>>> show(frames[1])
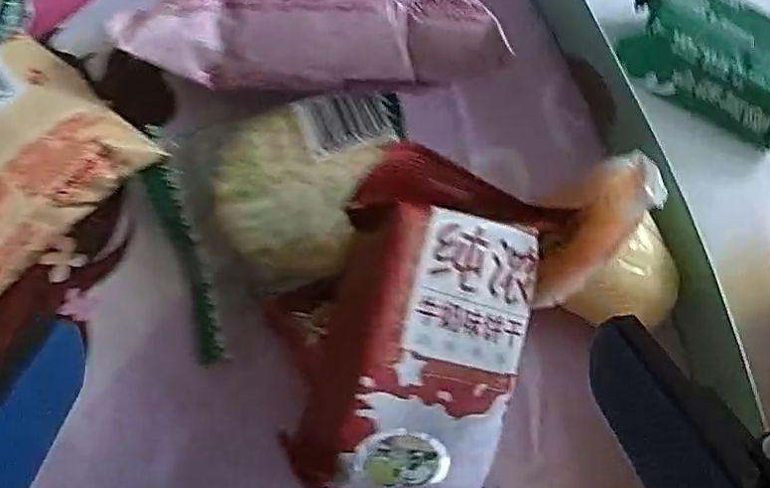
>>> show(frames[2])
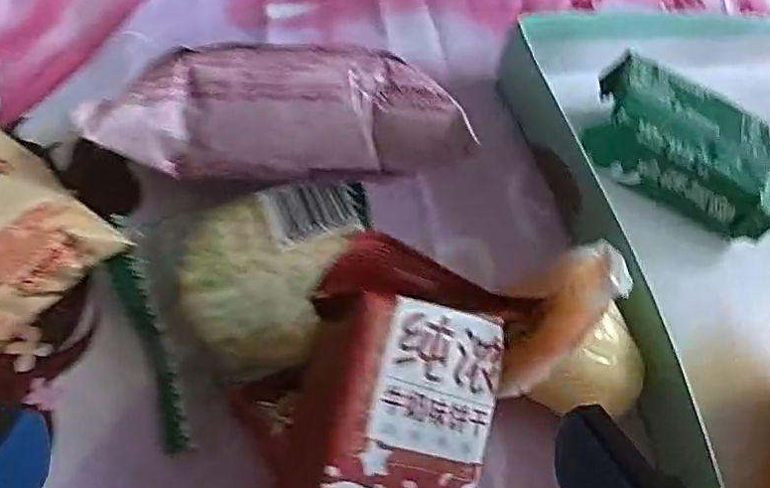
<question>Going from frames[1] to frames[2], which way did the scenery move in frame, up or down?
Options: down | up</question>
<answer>down</answer>
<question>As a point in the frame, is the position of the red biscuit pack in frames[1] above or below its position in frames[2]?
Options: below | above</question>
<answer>above</answer>
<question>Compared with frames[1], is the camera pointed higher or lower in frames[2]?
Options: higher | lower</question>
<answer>higher</answer>
